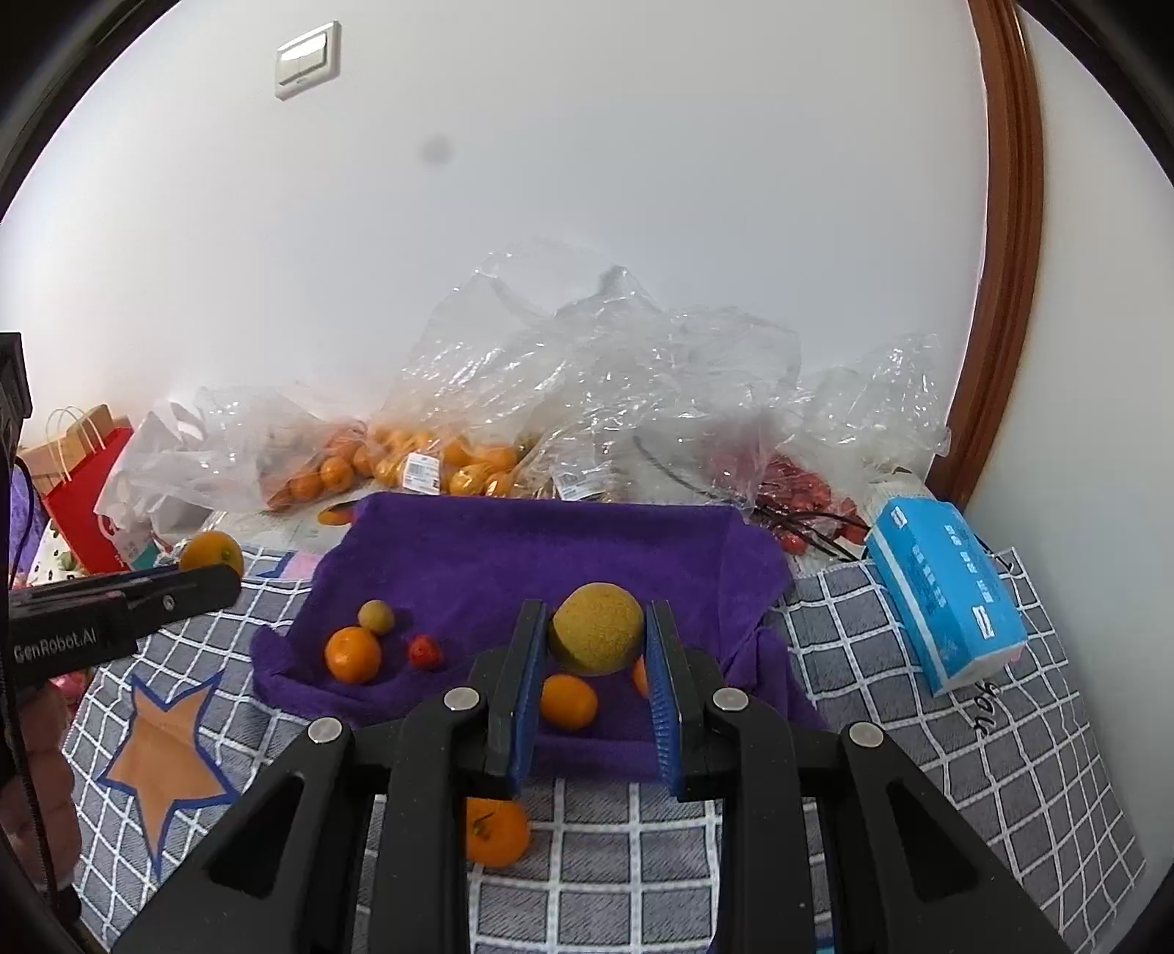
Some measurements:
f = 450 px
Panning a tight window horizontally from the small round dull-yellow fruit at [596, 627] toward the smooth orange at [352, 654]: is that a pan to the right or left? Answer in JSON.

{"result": "left"}

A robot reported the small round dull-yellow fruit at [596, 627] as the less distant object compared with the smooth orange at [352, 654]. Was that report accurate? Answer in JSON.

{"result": "yes"}

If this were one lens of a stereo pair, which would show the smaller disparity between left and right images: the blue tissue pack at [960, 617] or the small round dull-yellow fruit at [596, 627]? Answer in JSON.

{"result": "the blue tissue pack"}

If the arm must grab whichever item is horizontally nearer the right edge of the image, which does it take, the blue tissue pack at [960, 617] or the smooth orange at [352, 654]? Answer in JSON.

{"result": "the blue tissue pack"}

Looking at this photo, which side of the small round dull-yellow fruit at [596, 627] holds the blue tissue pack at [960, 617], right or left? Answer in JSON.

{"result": "right"}

